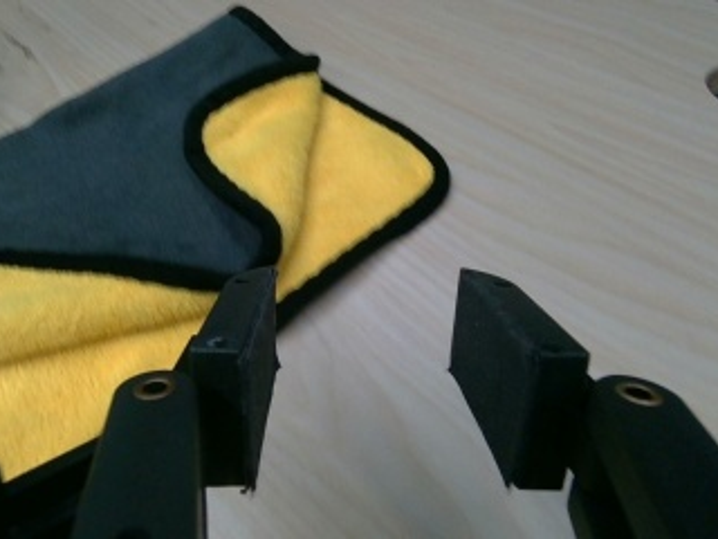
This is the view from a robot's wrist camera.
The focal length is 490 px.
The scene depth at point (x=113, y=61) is 11.6 in.
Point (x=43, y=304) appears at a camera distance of 6.8 in.
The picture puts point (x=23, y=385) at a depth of 6.5 in.
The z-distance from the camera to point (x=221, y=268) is 7.5 in.
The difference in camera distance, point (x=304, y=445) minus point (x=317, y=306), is -1.2 in.
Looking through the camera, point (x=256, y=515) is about 5.7 in away.
